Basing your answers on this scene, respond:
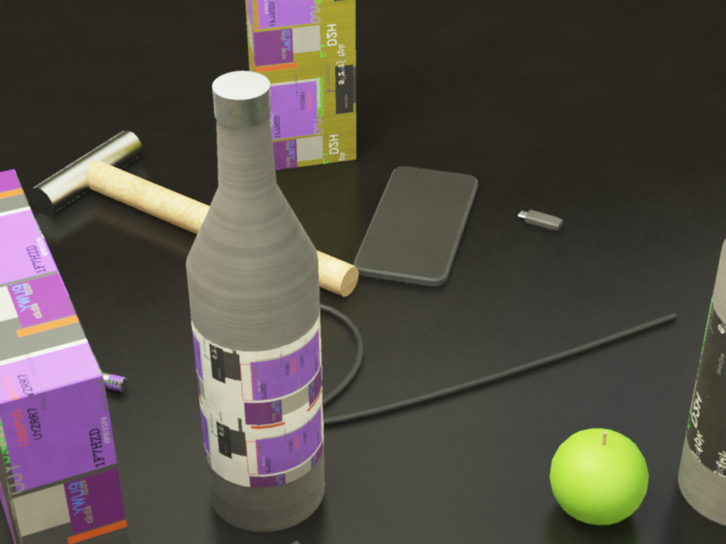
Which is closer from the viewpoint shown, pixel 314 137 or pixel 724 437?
pixel 724 437

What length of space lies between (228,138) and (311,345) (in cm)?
14.4

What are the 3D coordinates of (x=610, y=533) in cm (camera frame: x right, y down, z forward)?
(15.7, 16.5, 86.6)

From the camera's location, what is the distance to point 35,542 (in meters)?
0.748

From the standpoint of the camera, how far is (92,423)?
71.6 centimetres

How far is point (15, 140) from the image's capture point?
4.081 ft

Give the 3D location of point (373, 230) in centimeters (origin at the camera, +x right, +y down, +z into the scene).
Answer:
(0.9, -3.4, 111.6)

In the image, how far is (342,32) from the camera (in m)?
1.138

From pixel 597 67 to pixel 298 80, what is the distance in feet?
1.146

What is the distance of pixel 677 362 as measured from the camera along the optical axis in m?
0.997

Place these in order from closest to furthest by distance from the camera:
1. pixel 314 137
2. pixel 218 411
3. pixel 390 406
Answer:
pixel 218 411, pixel 390 406, pixel 314 137

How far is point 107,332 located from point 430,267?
254 mm

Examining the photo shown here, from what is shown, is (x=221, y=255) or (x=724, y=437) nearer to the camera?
(x=221, y=255)

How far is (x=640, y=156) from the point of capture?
4.003 ft

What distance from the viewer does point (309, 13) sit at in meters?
1.120

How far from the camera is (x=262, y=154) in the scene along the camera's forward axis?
729mm

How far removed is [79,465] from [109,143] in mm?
514
